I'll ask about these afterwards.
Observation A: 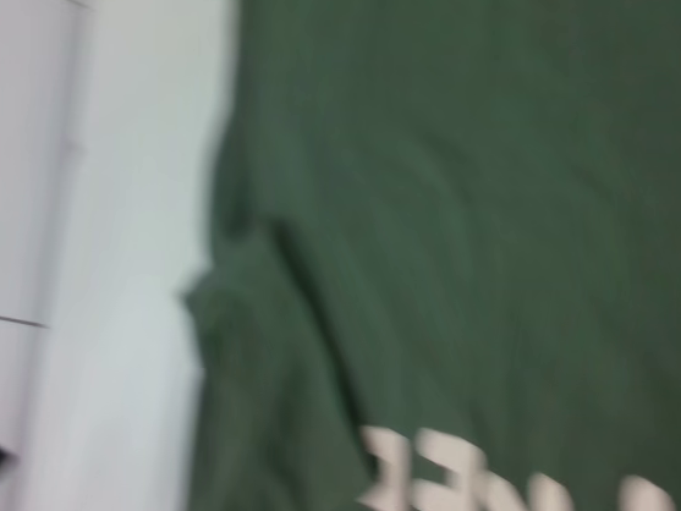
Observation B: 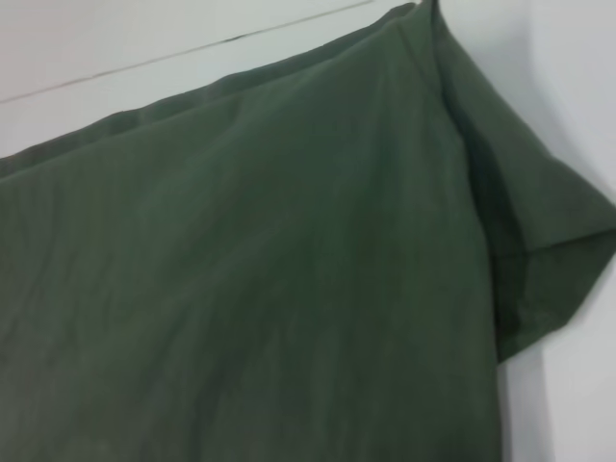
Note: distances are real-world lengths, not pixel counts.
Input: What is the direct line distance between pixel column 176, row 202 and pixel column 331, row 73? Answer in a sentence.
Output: The segment joining pixel column 176, row 202 and pixel column 331, row 73 has a length of 4.4 inches.
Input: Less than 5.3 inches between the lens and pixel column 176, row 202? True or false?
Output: false
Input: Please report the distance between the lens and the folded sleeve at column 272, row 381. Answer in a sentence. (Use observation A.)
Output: Seen from the camera, the folded sleeve at column 272, row 381 lies at a depth of 15.4 inches.
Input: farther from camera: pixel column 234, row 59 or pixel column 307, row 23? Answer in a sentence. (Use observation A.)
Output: Comparing pixel column 234, row 59 with pixel column 307, row 23, the object at greater depth is pixel column 234, row 59.
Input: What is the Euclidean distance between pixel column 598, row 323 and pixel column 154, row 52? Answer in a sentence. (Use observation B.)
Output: Going straight from pixel column 598, row 323 to pixel column 154, row 52 covers 13.1 inches.
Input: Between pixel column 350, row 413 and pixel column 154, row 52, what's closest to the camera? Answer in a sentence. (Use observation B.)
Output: Measured from the camera, the closer of pixel column 350, row 413 and pixel column 154, row 52 is pixel column 350, row 413.
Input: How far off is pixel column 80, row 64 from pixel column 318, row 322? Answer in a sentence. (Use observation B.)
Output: From pixel column 318, row 322 to pixel column 80, row 64 it is 12.1 inches.
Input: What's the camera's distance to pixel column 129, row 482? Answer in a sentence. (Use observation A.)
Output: The distance from the camera to pixel column 129, row 482 comes out to 21.8 inches.
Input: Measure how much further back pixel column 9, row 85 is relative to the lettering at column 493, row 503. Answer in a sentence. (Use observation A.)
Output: How much farther pixel column 9, row 85 is than the lettering at column 493, row 503 from the camera: 23.9 inches.
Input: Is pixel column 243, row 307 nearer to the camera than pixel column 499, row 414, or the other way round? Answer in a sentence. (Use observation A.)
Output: Depth-wise, of pixel column 499, row 414 and pixel column 243, row 307, the nearer is pixel column 499, row 414.
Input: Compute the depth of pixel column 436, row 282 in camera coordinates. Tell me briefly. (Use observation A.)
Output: Pixel column 436, row 282 sits 12.4 inches from the camera.
